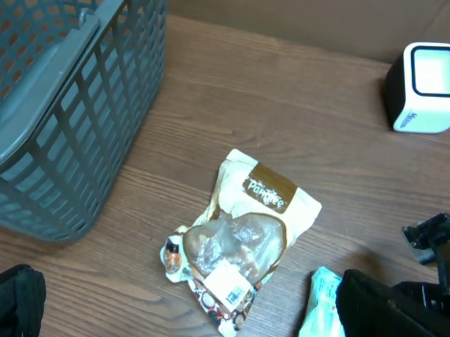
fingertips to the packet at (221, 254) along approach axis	23.2 cm
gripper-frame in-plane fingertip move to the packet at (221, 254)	right by 4.2 cm, down by 18.8 cm
